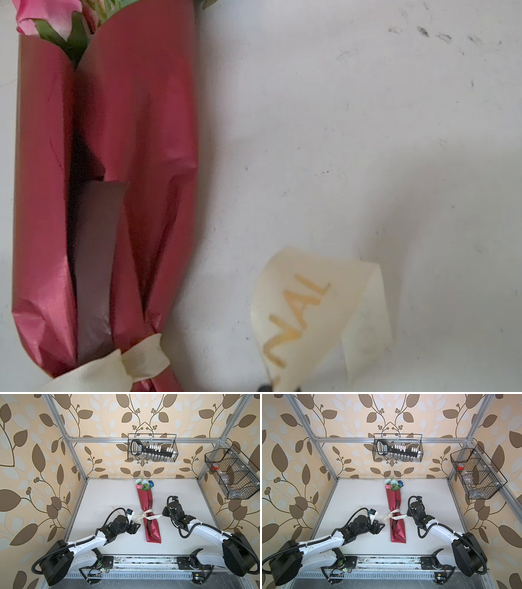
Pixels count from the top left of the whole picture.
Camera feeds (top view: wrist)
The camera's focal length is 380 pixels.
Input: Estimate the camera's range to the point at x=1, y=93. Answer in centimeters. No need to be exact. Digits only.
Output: 38
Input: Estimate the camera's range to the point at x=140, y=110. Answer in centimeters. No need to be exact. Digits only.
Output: 22
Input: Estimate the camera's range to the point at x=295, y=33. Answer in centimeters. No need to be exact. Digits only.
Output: 27
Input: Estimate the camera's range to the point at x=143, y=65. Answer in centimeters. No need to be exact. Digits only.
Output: 23
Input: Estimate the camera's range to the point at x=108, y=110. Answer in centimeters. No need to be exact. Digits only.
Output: 21
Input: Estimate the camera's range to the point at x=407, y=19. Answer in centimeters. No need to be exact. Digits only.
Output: 24
